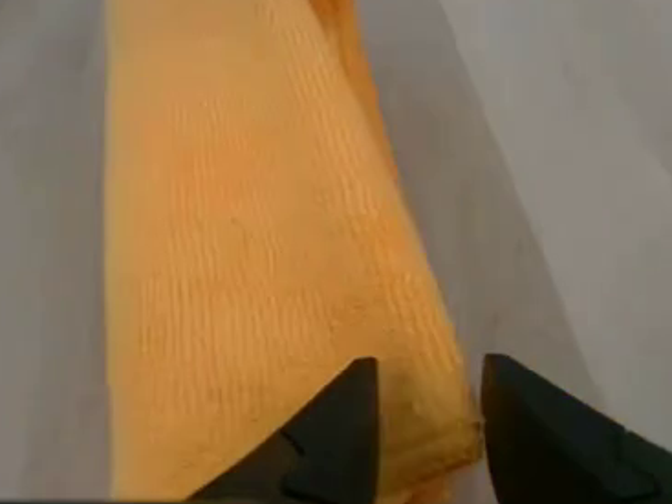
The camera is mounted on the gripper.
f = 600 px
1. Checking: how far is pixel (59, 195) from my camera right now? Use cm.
20.1
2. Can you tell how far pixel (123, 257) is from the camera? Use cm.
14.3
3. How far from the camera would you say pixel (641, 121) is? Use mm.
191
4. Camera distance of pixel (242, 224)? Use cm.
13.7
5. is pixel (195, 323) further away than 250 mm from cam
No.
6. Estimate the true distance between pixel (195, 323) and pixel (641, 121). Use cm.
15.6
